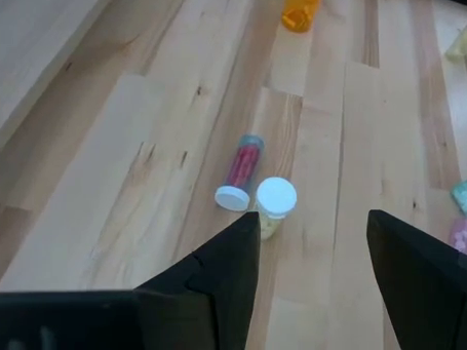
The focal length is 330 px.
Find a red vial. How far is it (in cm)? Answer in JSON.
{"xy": [231, 196], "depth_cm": 25.2}
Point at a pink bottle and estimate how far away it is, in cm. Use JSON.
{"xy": [463, 236], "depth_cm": 29.6}
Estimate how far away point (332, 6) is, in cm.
44.6
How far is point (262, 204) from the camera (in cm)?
21.1
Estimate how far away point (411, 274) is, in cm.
7.7
